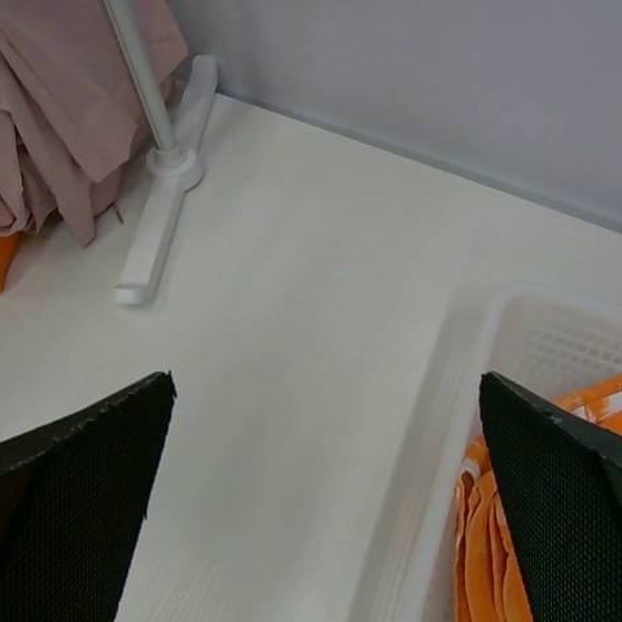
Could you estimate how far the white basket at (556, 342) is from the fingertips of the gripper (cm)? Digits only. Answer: 34.5
